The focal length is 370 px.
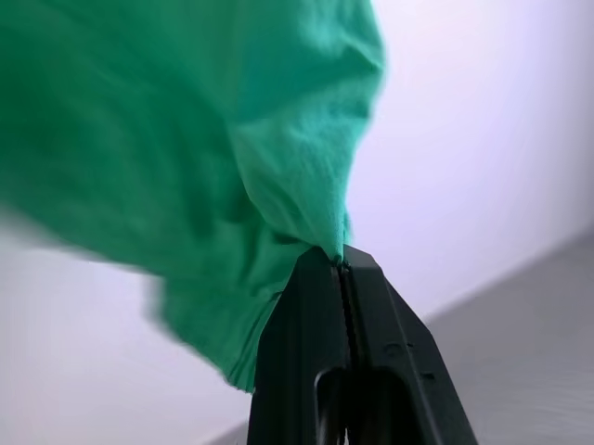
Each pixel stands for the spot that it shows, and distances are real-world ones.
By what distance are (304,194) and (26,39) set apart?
11.0cm

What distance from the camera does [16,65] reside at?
123 mm

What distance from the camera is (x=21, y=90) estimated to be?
0.13 metres

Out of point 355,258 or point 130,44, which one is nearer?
point 355,258

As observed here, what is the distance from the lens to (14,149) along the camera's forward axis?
0.13 meters

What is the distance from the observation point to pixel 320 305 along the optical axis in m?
0.07

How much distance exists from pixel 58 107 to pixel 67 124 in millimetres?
19

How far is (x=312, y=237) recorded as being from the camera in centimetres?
10.1

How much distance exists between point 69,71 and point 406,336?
135mm

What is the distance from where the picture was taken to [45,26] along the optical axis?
0.386 feet

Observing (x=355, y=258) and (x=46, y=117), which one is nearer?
(x=355, y=258)

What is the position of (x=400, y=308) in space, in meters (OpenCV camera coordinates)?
(0.022, 0.018, 0.076)

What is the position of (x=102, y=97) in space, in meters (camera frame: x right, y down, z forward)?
(-0.069, -0.044, 0.129)

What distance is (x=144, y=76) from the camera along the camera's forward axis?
12.6 cm

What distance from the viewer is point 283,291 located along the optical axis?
0.08 meters

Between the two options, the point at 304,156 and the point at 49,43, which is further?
the point at 49,43

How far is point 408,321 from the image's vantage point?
0.238 feet

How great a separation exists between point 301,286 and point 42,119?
13.1 centimetres

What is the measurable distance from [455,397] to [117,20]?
13.9cm

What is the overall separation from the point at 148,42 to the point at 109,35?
0.051 ft

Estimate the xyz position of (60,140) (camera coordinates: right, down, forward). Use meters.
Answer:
(-0.102, -0.035, 0.158)
